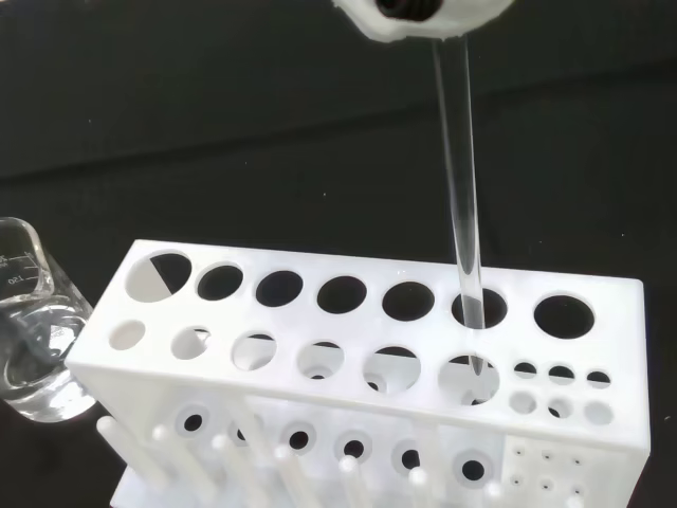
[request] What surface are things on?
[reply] A plain black surface
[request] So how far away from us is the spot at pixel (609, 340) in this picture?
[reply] It's about 24 cm away.
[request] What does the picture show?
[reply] A clear, slender tube or pipette hangs from a white gripper over a white test tube rack, with a glass beaker of clear liquid at the left on a black surface.
